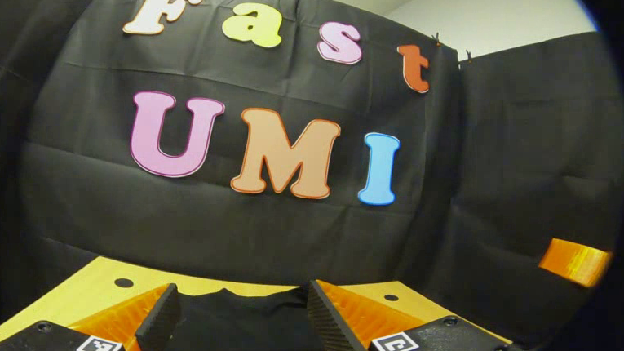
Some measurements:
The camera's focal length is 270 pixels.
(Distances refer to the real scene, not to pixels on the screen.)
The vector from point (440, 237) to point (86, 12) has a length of 181.8 cm.
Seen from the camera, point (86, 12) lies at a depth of 54.6 cm.
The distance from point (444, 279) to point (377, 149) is 62.7 cm.
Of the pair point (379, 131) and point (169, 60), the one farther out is point (379, 131).
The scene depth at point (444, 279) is 83.2 cm.
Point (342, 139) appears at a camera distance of 86.4 cm.
